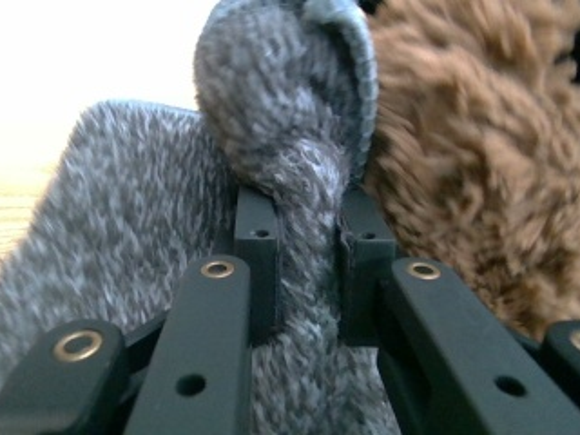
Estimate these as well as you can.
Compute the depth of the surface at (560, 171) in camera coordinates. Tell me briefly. The z-distance from the camera to the surface at (560, 171) is 0.116 metres.
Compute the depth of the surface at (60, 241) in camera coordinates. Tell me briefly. The z-distance from the camera to the surface at (60, 241) is 0.130 metres.
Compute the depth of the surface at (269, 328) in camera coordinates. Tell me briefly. The z-distance from the camera to the surface at (269, 328) is 0.088 metres.
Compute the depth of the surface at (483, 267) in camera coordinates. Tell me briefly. The z-distance from the camera to the surface at (483, 267) is 0.126 metres.
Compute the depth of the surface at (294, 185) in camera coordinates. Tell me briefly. The z-distance from the camera to the surface at (294, 185) is 0.097 metres.
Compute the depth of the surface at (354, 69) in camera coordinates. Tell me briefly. The z-distance from the camera to the surface at (354, 69) is 0.104 metres.
